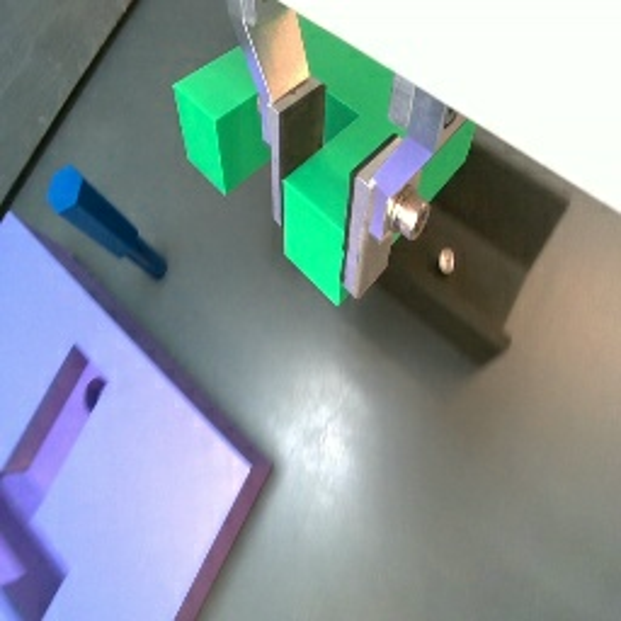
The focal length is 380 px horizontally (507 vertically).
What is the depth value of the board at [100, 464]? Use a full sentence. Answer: The z-distance from the camera to the board at [100, 464] is 22.5 cm.
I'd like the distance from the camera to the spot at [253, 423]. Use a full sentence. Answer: In camera coordinates, the spot at [253, 423] has a depth of 26.8 cm.
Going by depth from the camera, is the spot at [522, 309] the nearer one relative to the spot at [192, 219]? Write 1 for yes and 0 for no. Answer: 1
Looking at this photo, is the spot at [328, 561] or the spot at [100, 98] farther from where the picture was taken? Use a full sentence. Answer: As for the spot at [328, 561] and the spot at [100, 98], the farther away is the spot at [100, 98].
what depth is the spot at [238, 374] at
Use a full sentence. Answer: The distance from the camera to the spot at [238, 374] is 27.7 cm.
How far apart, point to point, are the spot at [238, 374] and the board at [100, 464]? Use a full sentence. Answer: Taking depth into account, the spot at [238, 374] and the board at [100, 464] are 9.7 cm apart.
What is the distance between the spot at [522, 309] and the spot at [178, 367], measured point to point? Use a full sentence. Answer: The distance separating the spot at [522, 309] and the spot at [178, 367] is roughly 24.2 cm.
